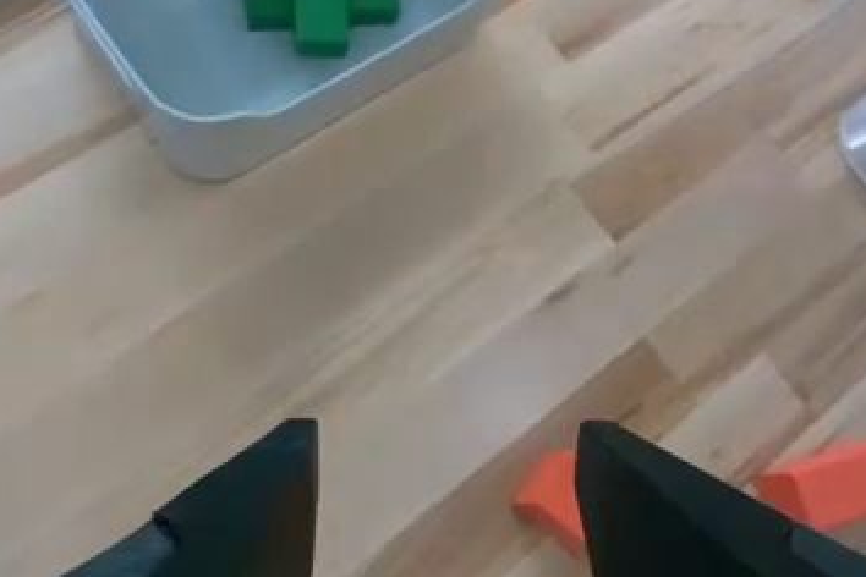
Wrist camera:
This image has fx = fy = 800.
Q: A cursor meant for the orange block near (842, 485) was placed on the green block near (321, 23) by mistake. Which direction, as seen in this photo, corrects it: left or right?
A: right
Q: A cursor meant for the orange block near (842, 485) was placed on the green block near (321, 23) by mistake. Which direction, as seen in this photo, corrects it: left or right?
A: right
